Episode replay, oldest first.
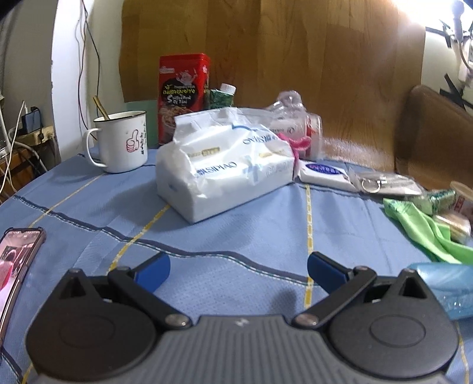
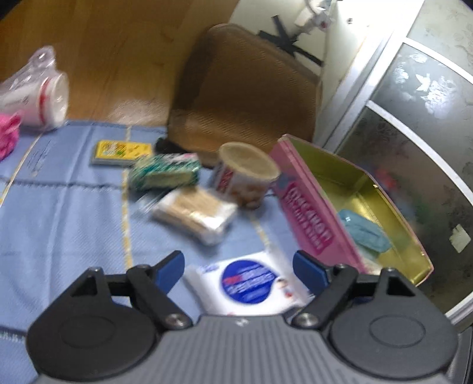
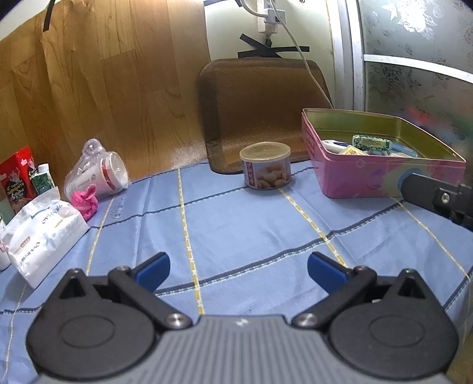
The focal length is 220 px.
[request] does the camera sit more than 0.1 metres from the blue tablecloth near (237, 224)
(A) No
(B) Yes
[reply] B
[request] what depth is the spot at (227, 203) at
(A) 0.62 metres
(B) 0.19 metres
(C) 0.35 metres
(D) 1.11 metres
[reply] C
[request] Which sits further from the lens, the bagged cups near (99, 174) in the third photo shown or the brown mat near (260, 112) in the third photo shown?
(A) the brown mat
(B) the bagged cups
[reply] A
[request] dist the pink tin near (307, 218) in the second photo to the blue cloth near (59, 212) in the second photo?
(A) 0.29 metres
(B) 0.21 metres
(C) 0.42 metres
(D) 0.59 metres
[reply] A
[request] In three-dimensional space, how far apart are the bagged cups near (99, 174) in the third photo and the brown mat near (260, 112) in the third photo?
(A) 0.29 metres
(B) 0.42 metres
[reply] B
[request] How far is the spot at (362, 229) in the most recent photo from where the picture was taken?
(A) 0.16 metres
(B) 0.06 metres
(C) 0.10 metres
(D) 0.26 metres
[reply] D
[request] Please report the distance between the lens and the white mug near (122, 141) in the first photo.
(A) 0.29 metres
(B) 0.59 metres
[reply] A
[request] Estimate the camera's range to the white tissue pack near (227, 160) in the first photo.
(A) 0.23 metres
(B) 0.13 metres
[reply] A
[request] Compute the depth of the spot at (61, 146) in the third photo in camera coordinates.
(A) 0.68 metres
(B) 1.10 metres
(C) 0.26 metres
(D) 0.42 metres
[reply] D
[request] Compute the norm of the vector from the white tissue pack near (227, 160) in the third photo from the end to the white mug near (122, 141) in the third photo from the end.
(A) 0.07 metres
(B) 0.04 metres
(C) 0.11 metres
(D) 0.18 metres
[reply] D
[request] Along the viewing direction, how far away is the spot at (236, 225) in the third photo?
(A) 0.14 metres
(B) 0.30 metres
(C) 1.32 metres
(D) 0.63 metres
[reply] B
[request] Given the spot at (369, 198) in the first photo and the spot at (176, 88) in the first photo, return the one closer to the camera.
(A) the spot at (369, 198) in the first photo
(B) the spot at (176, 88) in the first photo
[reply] A
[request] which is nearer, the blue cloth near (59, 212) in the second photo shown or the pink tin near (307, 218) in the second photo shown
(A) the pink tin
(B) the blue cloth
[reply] B
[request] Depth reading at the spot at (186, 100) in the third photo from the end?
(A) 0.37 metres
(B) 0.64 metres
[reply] A
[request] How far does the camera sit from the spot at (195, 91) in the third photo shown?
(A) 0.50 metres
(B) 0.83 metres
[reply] A
